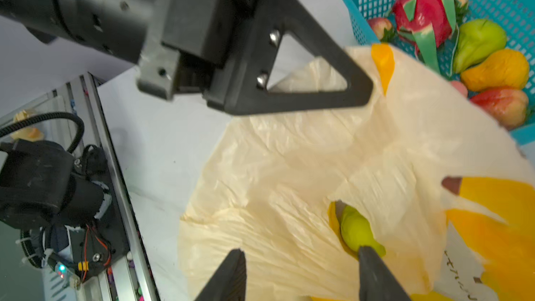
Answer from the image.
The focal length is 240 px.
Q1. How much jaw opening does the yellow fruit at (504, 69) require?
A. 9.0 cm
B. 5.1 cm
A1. B.

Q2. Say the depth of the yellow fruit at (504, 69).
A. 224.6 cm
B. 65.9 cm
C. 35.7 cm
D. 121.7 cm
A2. C.

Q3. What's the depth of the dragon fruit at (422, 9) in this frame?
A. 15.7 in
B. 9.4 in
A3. A.

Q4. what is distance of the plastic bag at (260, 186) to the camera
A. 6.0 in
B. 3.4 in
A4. A.

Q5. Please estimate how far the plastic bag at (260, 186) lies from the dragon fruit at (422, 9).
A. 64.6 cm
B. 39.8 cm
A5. B.

